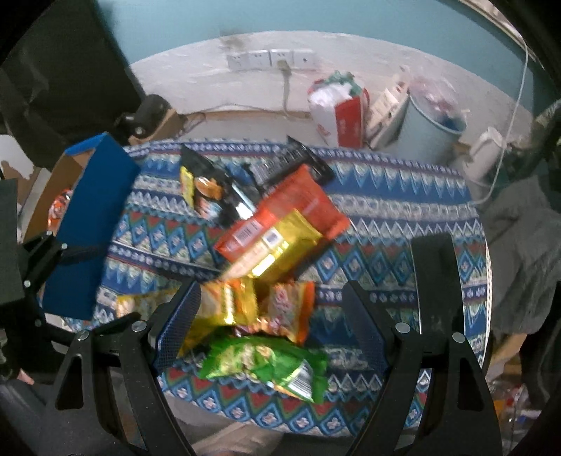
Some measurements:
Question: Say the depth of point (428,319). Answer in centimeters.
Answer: Approximately 20.3 centimeters

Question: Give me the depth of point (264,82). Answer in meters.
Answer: Approximately 0.728 meters

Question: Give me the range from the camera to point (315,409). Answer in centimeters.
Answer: Approximately 17.3 centimeters

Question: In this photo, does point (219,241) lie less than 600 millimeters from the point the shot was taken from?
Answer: Yes

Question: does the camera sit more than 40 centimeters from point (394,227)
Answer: No

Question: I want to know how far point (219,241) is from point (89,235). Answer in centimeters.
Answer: Approximately 22.5 centimeters

